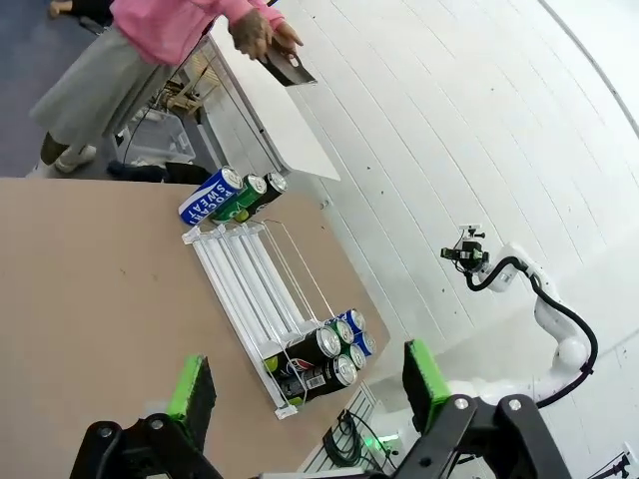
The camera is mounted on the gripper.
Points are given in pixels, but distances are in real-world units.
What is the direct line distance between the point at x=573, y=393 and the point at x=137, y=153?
about 297 centimetres

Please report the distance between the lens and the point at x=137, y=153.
about 190 centimetres

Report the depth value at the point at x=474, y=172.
about 192 centimetres

